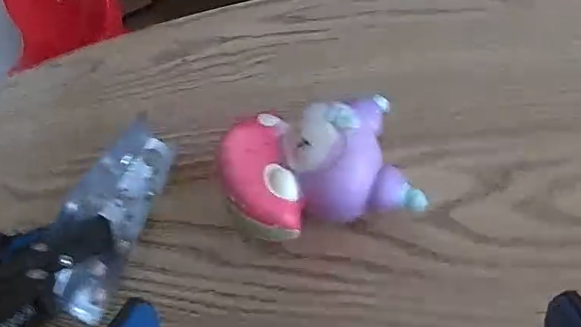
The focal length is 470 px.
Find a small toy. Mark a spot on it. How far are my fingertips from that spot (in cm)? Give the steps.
Where the fingertips would meet: at (357, 300), depth ~ 12.9 cm
Small toy: at (327, 170), depth ~ 16.9 cm
Ahead = object depth - fingertip depth = 16.9 - 12.9 = 4.0 cm
Right of the fingertips ~ -1.1 cm
Down from the fingertips ~ -3.6 cm
Distance = sqrt(ahead**2 + right**2 + down**2) = sqrt(4.0**2 + (-1.1)**2 + (-3.6)**2) = 5.5 cm
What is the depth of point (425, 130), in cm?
21.6
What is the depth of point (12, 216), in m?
0.262
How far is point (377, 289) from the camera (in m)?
0.171
